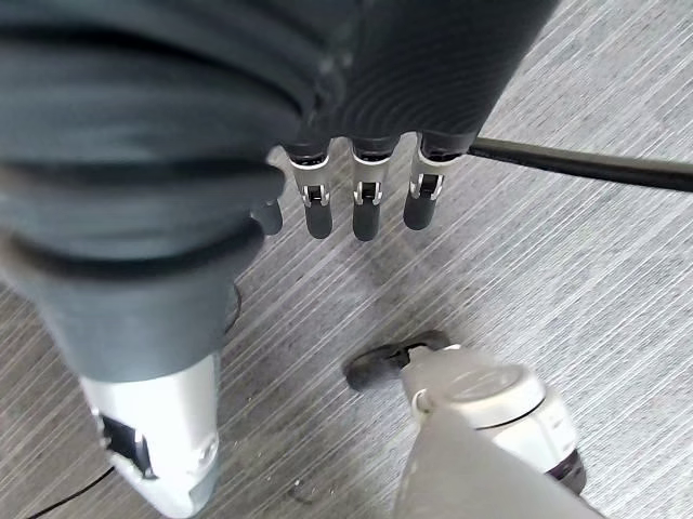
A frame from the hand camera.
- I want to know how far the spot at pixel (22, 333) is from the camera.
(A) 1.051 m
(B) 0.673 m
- (B) 0.673 m
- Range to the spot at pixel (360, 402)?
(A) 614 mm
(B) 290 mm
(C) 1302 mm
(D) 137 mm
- (A) 614 mm
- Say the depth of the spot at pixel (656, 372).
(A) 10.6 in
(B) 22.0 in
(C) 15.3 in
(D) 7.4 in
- (B) 22.0 in
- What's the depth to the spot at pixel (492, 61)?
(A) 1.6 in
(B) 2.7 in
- (B) 2.7 in
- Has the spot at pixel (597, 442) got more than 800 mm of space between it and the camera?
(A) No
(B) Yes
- (A) No
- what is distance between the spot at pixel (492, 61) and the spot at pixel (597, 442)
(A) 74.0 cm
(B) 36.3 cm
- (A) 74.0 cm
